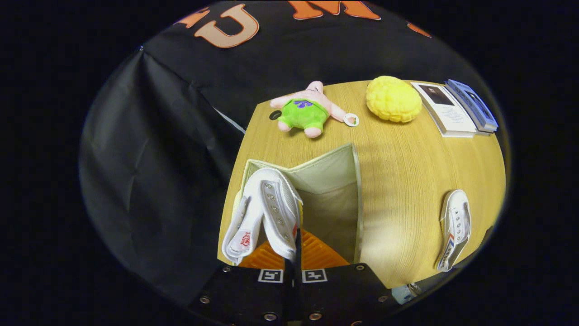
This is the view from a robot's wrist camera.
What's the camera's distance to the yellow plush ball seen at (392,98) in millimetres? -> 264
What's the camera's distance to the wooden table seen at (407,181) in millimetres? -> 265
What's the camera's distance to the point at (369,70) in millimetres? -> 458
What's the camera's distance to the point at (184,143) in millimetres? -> 598
